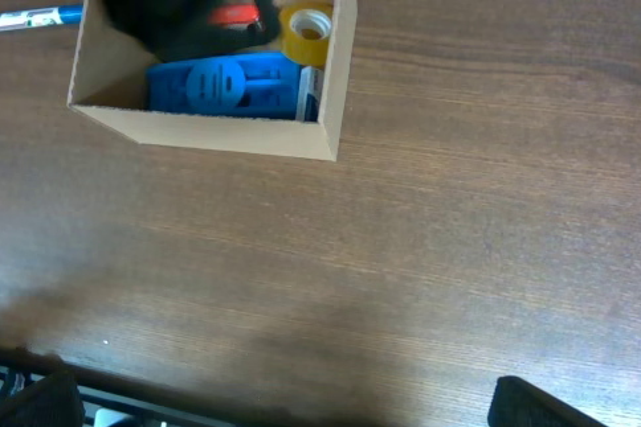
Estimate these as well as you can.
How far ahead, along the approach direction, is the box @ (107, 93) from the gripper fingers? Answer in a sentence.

The fingertips would draw level with the box @ (107, 93) after a forward move of 30.2cm.

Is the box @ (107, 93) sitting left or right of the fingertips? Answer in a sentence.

The box @ (107, 93) lies to the gripper's left.

